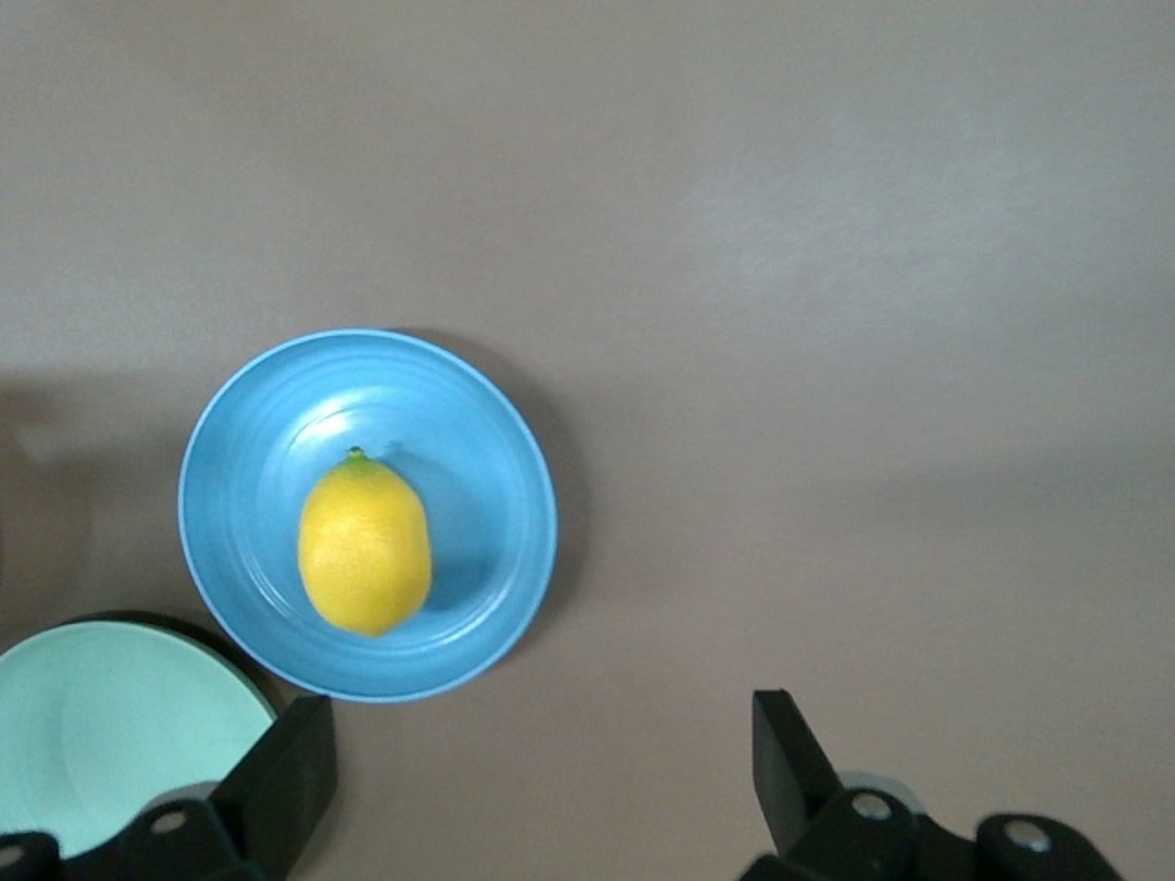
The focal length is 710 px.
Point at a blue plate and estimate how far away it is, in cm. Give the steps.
Position in the image: (386, 393)
Opposite edges: (179, 515), (555, 515)
Span in the image = 555 - 179 = 376 px
Actual span ~ 19.4 cm
Depth = focal length * actual span / span in the image = 710 * 19.4 / 376 = 36.6 cm
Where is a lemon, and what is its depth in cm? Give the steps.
Position in the image: (364, 558)
Opposite edges: (308, 494), (419, 604)
Span in the image = sqrt((419 - 308)**2 + (604 - 494)**2) = 156 px
Actual span ~ 7.4 cm
Depth = focal length * actual span / span in the image = 710 * 7.4 / 156 = 33.7 cm
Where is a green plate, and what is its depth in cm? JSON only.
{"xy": [123, 714], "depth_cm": 40.0}
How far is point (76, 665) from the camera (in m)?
0.392
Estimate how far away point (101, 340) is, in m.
0.378
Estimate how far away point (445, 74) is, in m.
0.348
